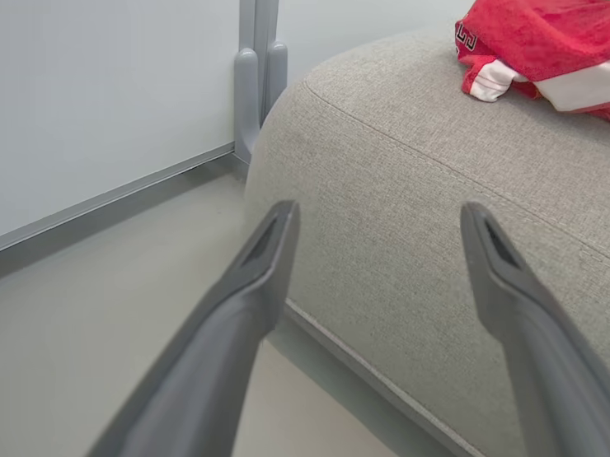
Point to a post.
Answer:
[260,33]

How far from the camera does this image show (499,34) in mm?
291

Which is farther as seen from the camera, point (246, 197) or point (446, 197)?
point (246, 197)

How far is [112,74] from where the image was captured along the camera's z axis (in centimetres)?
48.4

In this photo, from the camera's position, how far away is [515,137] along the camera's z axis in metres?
0.28

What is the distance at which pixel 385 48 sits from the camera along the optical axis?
0.38 m

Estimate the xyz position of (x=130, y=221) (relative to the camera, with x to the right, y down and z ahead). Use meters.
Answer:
(-0.254, -0.012, 0.640)

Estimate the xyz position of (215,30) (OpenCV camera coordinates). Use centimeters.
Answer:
(-12.1, -27.1, 54.5)

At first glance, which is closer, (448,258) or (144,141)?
(448,258)

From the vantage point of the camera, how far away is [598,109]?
0.854 ft

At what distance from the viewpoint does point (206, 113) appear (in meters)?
0.62

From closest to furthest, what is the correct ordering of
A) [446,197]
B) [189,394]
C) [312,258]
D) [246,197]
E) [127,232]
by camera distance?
[189,394] < [446,197] < [312,258] < [246,197] < [127,232]

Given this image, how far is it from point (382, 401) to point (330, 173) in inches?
12.01

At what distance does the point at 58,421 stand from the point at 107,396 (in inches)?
1.78

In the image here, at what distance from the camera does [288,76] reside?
708mm

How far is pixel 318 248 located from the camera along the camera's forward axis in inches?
13.97

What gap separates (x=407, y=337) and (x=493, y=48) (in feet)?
0.81

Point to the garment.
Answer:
(565,45)

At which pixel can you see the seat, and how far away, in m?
(582,221), 0.235 m

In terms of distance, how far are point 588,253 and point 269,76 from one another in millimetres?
557
